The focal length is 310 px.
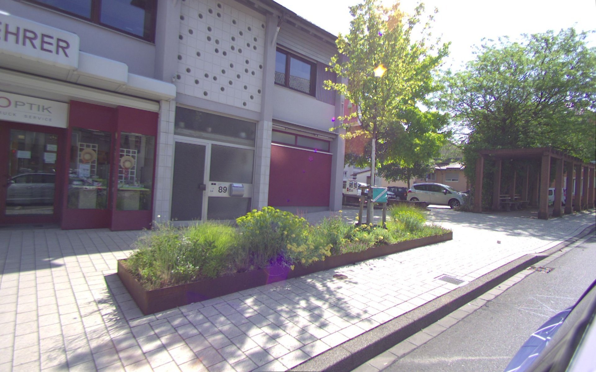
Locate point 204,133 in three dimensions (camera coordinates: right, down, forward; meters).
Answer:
(-2.28, -1.20, 7.81)

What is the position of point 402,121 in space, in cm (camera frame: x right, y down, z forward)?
(536, -288, 1521)

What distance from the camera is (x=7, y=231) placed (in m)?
5.81

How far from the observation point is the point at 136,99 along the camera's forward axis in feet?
21.3

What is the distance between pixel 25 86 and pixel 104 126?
1.33 m

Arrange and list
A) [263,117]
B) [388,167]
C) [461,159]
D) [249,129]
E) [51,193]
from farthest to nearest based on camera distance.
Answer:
1. [388,167]
2. [461,159]
3. [263,117]
4. [249,129]
5. [51,193]

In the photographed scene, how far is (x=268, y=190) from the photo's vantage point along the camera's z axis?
9746mm

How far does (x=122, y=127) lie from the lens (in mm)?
6499

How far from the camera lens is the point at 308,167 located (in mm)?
10815

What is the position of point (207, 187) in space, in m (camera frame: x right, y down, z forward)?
(-2.20, 0.11, 7.86)

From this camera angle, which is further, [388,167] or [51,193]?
[388,167]

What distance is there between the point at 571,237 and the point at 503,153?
7030 millimetres

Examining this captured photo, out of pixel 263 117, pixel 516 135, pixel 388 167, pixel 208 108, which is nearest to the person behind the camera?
pixel 208 108

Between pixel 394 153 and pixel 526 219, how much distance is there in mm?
5792

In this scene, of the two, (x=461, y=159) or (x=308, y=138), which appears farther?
(x=461, y=159)

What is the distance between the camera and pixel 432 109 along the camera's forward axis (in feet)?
53.1

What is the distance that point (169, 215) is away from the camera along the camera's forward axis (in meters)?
7.28

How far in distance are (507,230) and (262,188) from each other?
7686 mm

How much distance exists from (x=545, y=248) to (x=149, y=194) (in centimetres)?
924

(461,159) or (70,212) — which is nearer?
(70,212)

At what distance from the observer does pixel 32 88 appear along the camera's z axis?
5.55m

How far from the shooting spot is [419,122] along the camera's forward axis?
574 inches

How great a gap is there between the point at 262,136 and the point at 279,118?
74 centimetres
